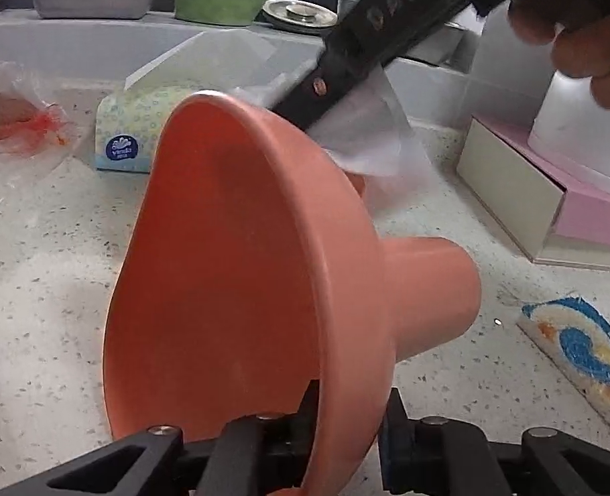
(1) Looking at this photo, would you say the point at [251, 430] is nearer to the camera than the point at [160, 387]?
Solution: yes
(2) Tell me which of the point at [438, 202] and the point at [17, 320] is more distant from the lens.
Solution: the point at [438, 202]
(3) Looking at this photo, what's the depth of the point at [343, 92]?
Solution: about 18.4 centimetres
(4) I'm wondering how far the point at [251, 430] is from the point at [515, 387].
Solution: about 20.2 centimetres
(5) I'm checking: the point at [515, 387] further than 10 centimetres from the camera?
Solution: yes
